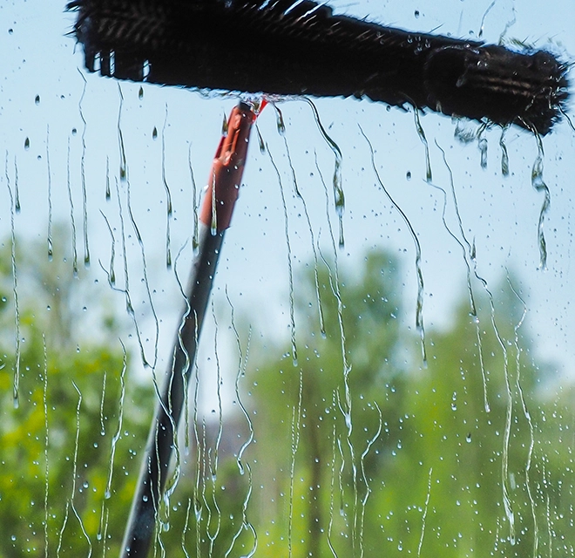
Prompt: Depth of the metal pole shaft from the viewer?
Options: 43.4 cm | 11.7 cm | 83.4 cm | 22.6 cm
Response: 83.4 cm

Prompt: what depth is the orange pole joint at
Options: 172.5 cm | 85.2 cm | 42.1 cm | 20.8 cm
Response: 85.2 cm

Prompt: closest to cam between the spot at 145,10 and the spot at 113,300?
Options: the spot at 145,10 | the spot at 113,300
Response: the spot at 145,10

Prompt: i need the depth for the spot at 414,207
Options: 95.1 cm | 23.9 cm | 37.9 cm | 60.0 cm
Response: 95.1 cm

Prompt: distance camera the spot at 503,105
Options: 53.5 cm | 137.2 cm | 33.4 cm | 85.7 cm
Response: 85.7 cm

